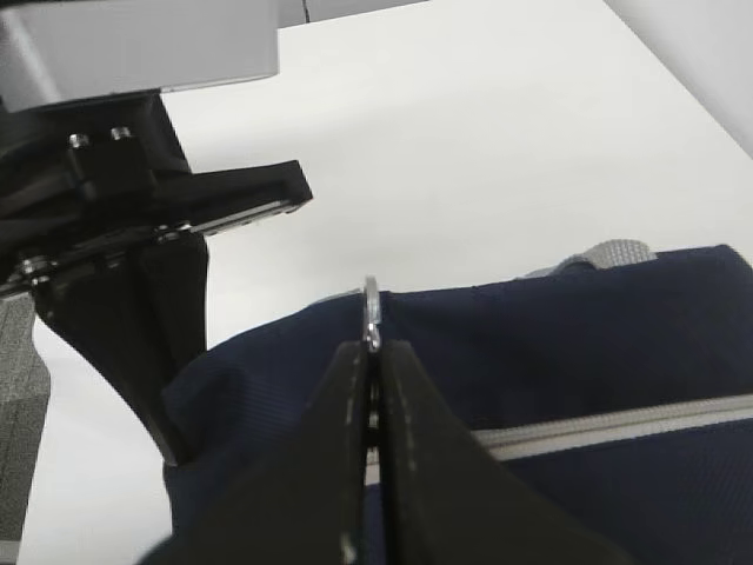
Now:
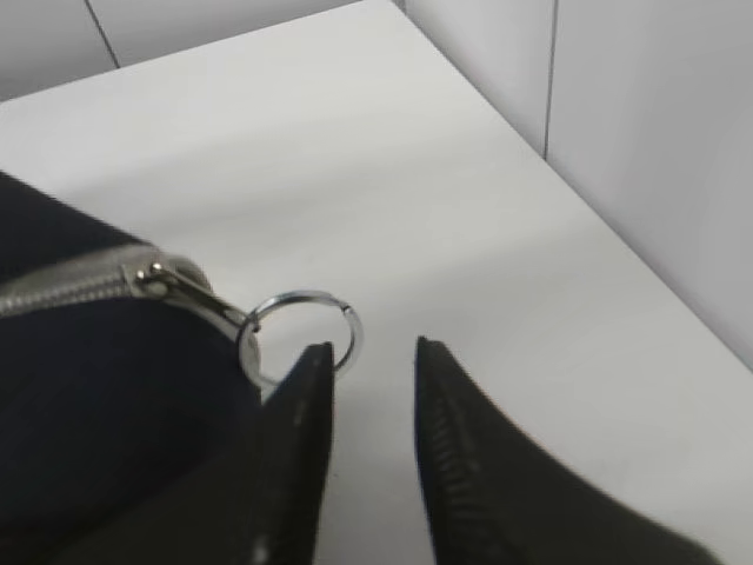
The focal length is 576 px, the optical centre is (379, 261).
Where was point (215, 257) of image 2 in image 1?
[479, 241]
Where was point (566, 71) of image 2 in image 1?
out of view
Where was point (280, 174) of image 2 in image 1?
[518, 165]
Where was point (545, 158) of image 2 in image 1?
out of view
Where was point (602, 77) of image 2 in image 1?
out of view
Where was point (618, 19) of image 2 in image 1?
out of view
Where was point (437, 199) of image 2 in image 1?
[680, 216]
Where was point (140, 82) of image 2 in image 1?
[344, 38]
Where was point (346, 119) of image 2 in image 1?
[570, 115]
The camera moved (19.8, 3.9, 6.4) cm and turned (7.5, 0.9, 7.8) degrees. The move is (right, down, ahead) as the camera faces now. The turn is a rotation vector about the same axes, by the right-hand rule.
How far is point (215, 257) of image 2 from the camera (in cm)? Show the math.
In image 1: (479, 241)
Lens distortion: small
Without the rotation = (479, 241) rotated by (-7.5, -0.9, -7.8) degrees = (471, 303)
Shift in x = 471 - 215 = 256 px
Pixels from centre = 471 - 379 = 92 px
Depth = (focal length · move right - pixels from centre · move ahead) / shift = (576 · 19.8 - 92 · 6.4) / 256 = (11404.8 - 588.8) / 256 = 10816 / 256 = 42.2 cm
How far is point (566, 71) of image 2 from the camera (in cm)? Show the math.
In image 1: out of view, so can't triangulate
Depth ≈ 39.9 cm
